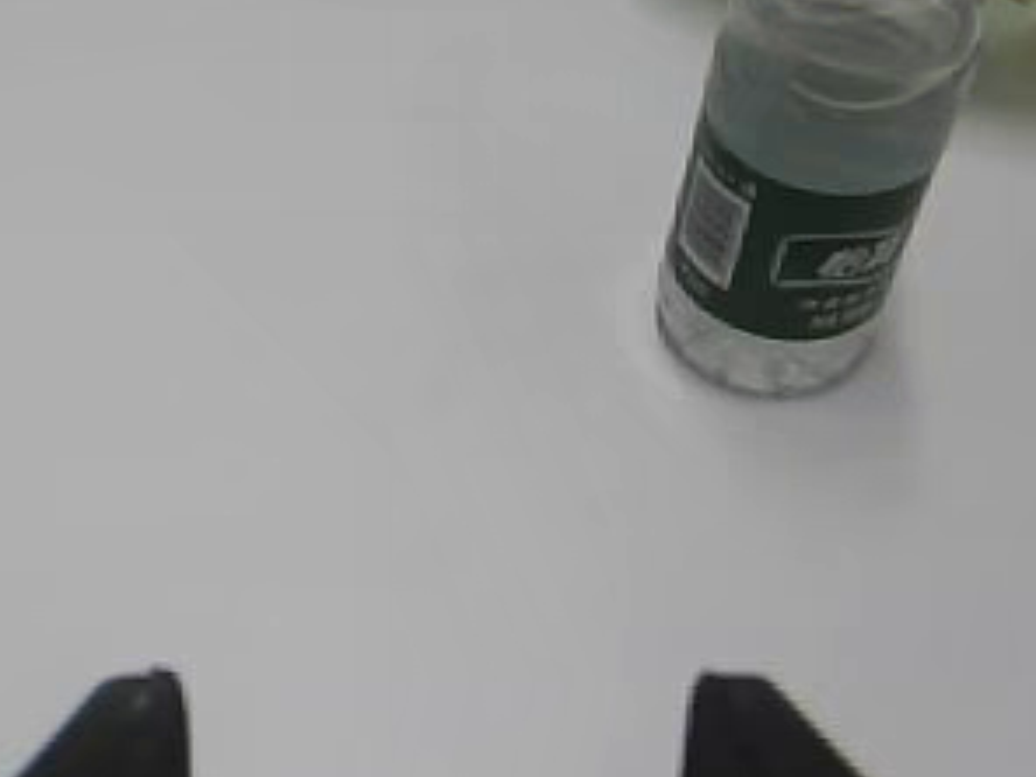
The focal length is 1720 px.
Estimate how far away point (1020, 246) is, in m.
0.50
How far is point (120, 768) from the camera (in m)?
0.10
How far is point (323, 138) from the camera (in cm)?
51.6
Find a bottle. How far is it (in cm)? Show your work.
Pixel: (855, 15)
Opposite edges: (725, 18), (961, 96)
Apparent size = √((961 − 725)² + (96 − 18)²) = 249 px
Physical size ≈ 5.5 cm
Distance from the camera = focal length × physical size ÷ apparent size = 1720 × 5.5 ÷ 249 = 38.0 cm
